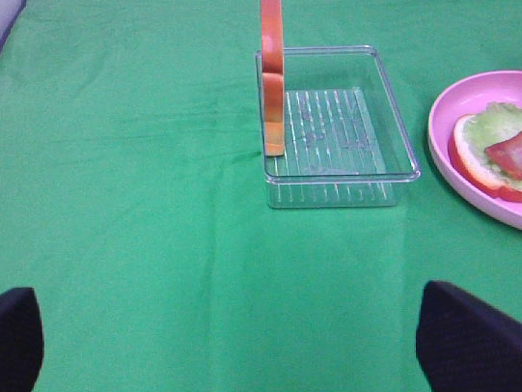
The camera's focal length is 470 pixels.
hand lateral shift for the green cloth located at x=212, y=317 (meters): left: 0.01
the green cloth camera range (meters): 0.38
